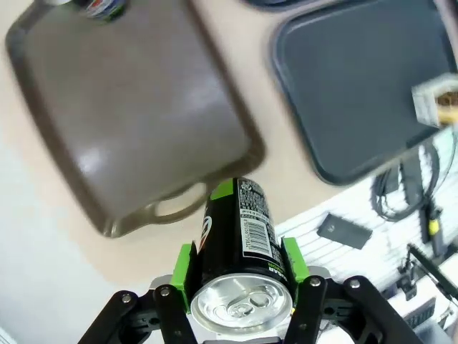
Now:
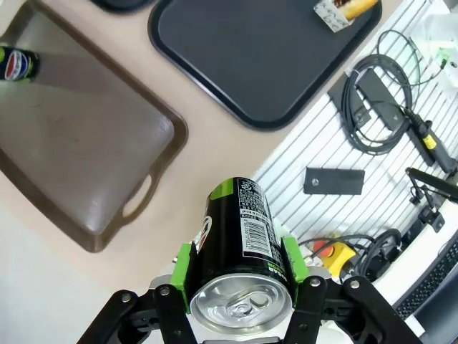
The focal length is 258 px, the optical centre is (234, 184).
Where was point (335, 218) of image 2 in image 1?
[330, 262]
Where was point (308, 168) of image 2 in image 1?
[329, 214]
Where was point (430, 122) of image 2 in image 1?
[442, 209]
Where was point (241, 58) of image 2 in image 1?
[338, 108]
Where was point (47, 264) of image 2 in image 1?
[43, 226]
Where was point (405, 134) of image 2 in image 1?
[417, 211]
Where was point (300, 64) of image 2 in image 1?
[380, 135]
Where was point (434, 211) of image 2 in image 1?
[412, 282]
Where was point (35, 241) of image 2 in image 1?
[38, 199]
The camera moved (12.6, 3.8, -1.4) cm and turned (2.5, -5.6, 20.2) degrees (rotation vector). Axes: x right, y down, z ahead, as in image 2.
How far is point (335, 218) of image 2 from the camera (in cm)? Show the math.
Match in image 1: (330, 262)
Lens distortion: too large to triangulate
Depth ≈ 61.2 cm
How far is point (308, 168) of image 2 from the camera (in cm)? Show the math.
Match in image 1: (329, 214)
Lens distortion: too large to triangulate
Depth ≈ 56.0 cm
